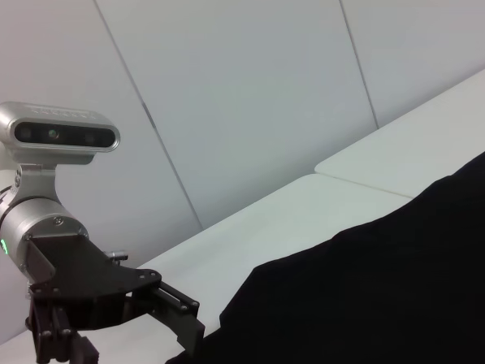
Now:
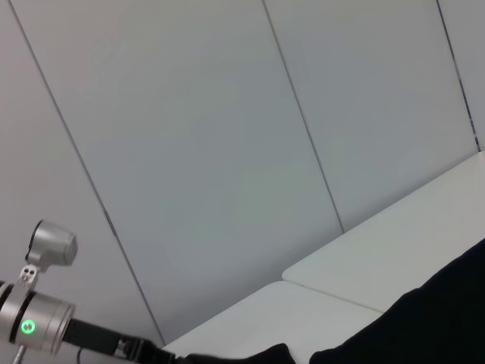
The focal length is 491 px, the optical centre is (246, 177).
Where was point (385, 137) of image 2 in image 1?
[426, 29]
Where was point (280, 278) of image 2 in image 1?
[313, 171]
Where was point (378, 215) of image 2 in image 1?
[414, 111]
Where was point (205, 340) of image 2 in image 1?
[241, 225]
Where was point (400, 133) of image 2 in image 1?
[442, 24]
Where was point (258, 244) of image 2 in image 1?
[292, 140]
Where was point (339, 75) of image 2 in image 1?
out of view
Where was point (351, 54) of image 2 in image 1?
out of view
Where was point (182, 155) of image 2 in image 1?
[216, 49]
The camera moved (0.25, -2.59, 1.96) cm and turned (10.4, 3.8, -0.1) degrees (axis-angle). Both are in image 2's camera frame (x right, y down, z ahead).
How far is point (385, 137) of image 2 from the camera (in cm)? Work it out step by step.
Match in image 1: (426, 29)
Lens distortion: small
With the camera's turn undone = (426, 29) rotated by (-10.4, -3.8, 0.1) degrees = (384, 125)
Disparity in y = 125 - 137 = -12 px
Pixels from centre = 125 - 177 = -52 px
Depth = (focal length × move down - pixels from centre × move ahead) / disparity = (491 × (-2.59) - (-52) × 1.96) / (-12) = (-1271.69 - (-101.92)) / (-12) = -1169.77 / (-12) = 97.5 cm
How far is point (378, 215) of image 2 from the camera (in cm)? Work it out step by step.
Match in image 1: (414, 111)
Lens distortion: small
With the camera's turn undone = (414, 111) rotated by (-10.4, -3.8, 0.1) degrees = (377, 201)
Disparity in y = 201 - 215 = -14 px
Pixels from centre = 201 - 177 = 24 px
Depth = (focal length × move down - pixels from centre × move ahead) / disparity = (491 × (-2.59) - 24 × 1.96) / (-14) = (-1271.69 - 47.04) / (-14) = -1318.73 / (-14) = 94.2 cm
